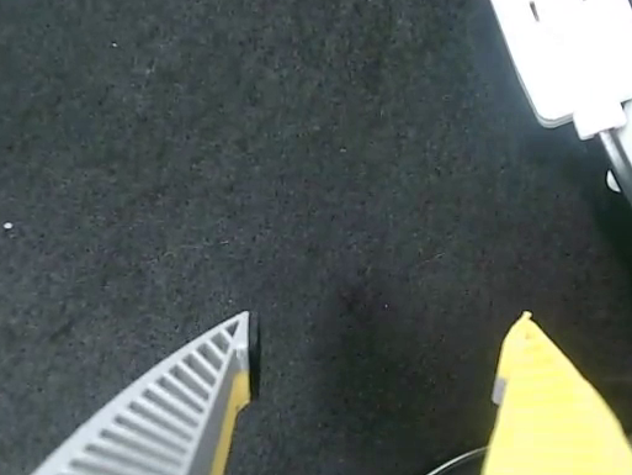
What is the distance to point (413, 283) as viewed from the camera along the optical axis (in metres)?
0.164

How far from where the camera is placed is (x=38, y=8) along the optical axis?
0.545 ft

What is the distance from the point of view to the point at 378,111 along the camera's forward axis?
0.169 meters

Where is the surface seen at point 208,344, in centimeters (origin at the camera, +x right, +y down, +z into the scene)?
(-2.2, 2.2, 11.2)

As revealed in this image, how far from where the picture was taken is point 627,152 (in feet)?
0.515

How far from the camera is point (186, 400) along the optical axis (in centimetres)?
9.7

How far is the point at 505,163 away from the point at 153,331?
114 mm

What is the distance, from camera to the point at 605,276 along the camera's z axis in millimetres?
168

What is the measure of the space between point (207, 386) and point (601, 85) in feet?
0.420

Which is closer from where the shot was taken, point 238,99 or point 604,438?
point 604,438

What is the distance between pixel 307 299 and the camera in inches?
6.37

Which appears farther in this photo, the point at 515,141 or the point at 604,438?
the point at 515,141

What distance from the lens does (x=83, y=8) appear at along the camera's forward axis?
0.547 feet

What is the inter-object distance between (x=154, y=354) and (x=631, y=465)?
0.118 m

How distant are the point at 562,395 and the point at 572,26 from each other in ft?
0.341

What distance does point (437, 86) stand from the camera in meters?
0.171

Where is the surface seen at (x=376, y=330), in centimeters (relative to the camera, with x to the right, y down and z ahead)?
(1.7, 2.7, 16.2)

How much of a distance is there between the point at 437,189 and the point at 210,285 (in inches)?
2.85

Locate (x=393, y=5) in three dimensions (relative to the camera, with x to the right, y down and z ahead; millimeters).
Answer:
(23, -70, 173)

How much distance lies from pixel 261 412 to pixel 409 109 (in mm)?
98

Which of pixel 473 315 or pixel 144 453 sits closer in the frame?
pixel 144 453
